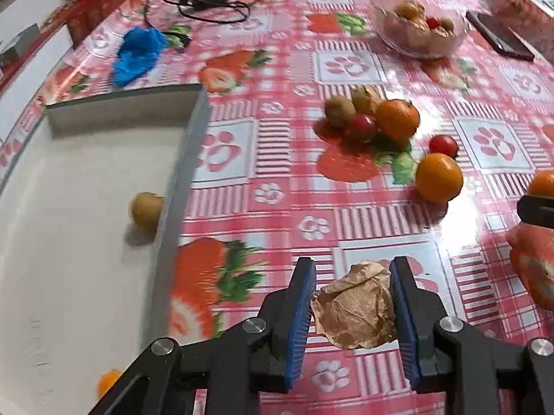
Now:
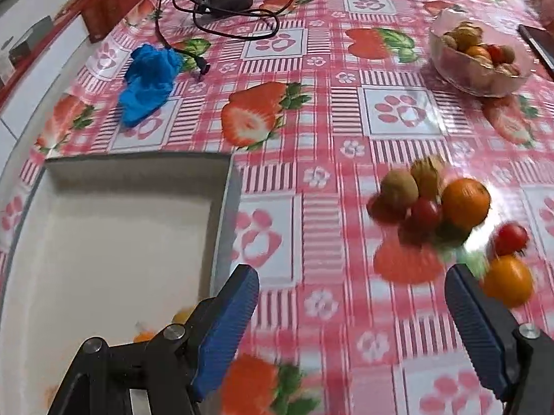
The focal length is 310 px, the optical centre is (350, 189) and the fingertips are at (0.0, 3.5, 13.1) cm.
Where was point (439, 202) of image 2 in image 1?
[373, 118]
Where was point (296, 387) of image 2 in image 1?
[242, 262]
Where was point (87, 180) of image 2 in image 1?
[79, 125]
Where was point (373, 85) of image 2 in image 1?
[326, 50]
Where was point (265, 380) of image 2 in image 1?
[215, 258]
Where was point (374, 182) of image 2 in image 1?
[321, 111]
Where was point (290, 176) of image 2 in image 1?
[251, 108]
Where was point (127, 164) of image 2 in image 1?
[118, 104]
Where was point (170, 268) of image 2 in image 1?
[144, 177]
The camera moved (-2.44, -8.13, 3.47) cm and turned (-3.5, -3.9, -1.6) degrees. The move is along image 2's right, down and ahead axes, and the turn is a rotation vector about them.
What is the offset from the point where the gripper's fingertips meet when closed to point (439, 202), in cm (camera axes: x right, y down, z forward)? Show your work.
Same point in image 1: (373, 118)
Lens distortion: small
With the camera's turn undone = (373, 118) rotated by (3.5, 3.9, 1.6) degrees = (397, 98)
Disparity in y = 98 - 202 = -104 px
Pixels from centre = 98 - 189 = -91 px
Depth = (focal length * move down - pixels from centre * move ahead) / disparity = (310 * (-8.13) - (-91) * 3.47) / (-104) = (-2520.3 - (-315.77)) / (-104) = -2204.53 / (-104) = 21.2 cm
Right of the camera = (x - centre x) * depth / focal length = (439 - 350) * 21.2 / 310 = 6.1 cm
Down from the camera = (y - centre y) * depth / focal length = (202 - 189) * 21.2 / 310 = 0.9 cm
From the fingertips = (right, down, depth) - fingertips = (6.1, 0.9, 21.2) - (0.0, 3.5, 13.1) = (6.1, -2.6, 8.1) cm
If I closed now, would that point be between the fingertips? no
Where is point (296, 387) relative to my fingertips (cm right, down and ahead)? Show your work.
Same point in image 1: (242, 262)
Lens distortion: too large to triangulate
Estimated depth: about 15.1 cm
Right of the camera: about -3.1 cm
Down from the camera: about 11.5 cm
From the fingertips = (right, down, depth) - fingertips = (-3.1, 11.5, 15.1) - (0.0, 3.5, 13.1) = (-3.1, 8.0, 2.0) cm
If I closed now, would that point be between the fingertips? no
